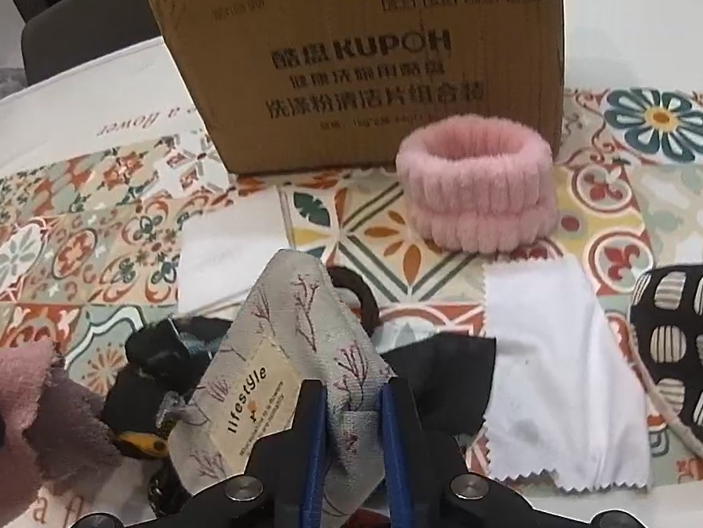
If someone subtracted the length of the white cloth @ (568,400) from the length of the brown cardboard box @ (330,30) and got a negative number, did they make an error? -> yes
Two boxes are each made to snugly fit one item, the brown cardboard box @ (330,30) or the white cloth @ (568,400). Which box is made for the white cloth @ (568,400), the smaller box or the bigger box? -> the smaller box
Should a rope on the pink fluffy headband be pulled leftwards to centre it in the frame? -> yes
Would the horizontal pixel coordinate of the centre be larger than that of the pink fluffy headband? -> no
